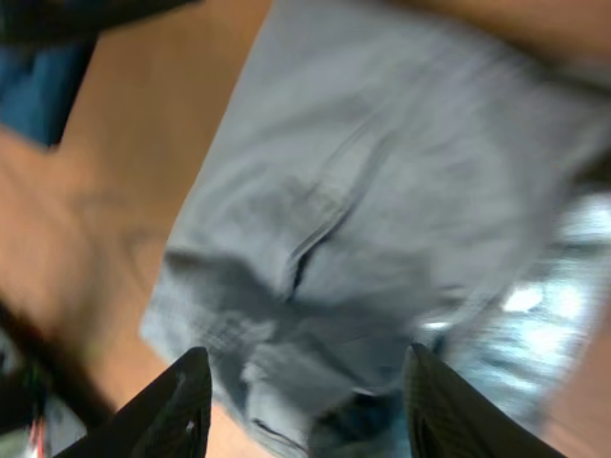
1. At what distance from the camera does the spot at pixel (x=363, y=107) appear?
26.7 cm
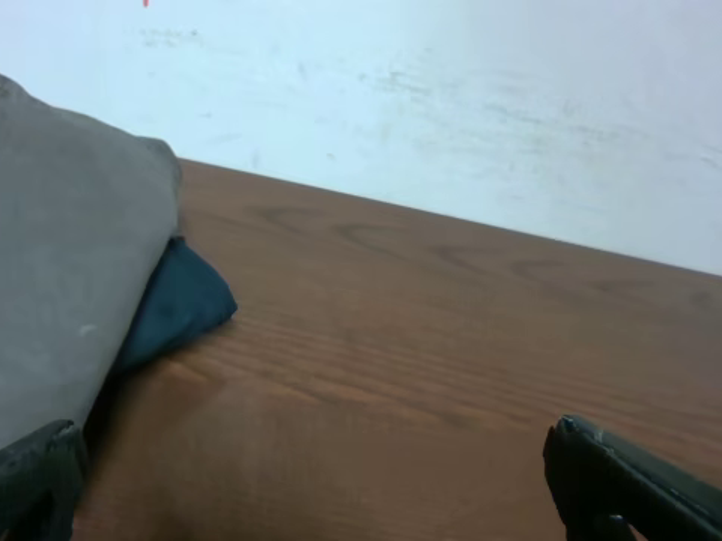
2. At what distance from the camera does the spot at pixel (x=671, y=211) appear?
65.2 cm
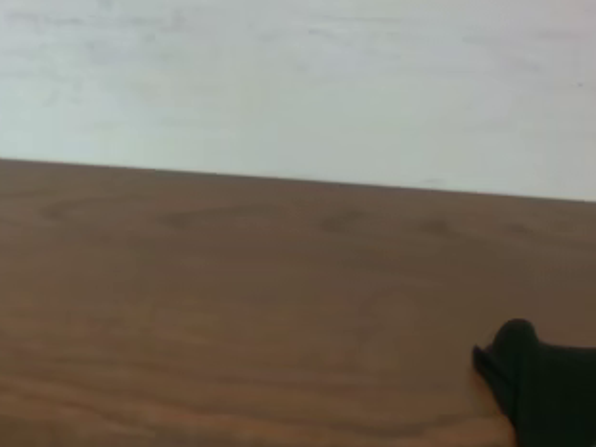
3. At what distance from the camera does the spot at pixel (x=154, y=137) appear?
60.5 cm
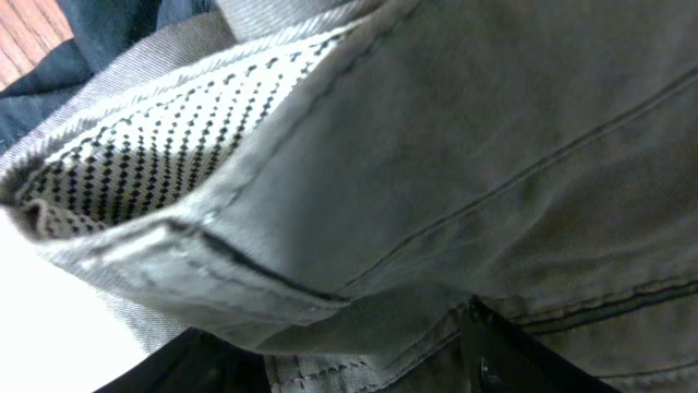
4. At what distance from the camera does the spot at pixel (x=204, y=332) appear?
7.6 cm
